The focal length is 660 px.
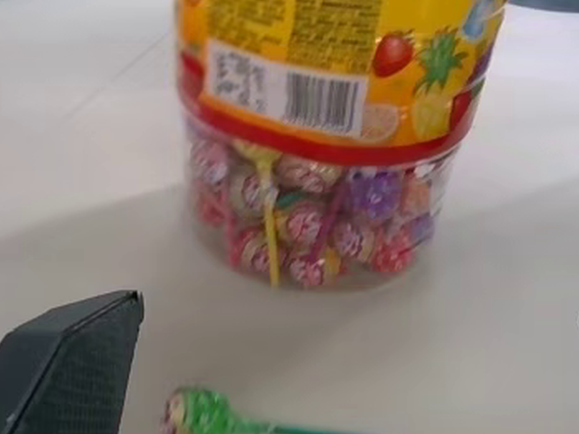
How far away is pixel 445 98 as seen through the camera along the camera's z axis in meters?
0.255

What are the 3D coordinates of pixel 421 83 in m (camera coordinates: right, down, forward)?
(0.049, -0.049, 0.246)

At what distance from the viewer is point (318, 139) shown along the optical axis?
10.18 inches

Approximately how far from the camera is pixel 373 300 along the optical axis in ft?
0.972

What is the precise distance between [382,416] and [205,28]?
161mm

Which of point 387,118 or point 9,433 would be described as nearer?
point 9,433

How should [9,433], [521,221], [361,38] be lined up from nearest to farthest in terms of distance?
1. [9,433]
2. [361,38]
3. [521,221]

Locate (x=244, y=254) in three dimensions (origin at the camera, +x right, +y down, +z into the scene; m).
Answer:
(-0.021, 0.018, 0.304)

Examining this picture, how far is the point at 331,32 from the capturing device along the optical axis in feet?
0.766

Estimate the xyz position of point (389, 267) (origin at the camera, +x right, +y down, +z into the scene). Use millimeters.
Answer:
(46, 23, 299)

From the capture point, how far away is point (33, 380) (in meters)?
0.067

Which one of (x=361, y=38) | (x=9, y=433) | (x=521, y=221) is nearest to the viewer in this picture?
(x=9, y=433)

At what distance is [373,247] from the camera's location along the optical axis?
0.290 meters

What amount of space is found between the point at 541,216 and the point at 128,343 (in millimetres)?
316

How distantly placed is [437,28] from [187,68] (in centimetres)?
10.3

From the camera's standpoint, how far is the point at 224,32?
25.0cm

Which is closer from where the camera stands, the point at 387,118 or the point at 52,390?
the point at 52,390

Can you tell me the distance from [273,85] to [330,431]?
0.423ft

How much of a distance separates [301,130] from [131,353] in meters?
0.173

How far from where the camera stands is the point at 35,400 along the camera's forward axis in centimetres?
6.5

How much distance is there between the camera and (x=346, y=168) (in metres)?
0.264

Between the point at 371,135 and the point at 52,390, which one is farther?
the point at 371,135

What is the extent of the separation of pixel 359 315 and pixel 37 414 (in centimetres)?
23.1
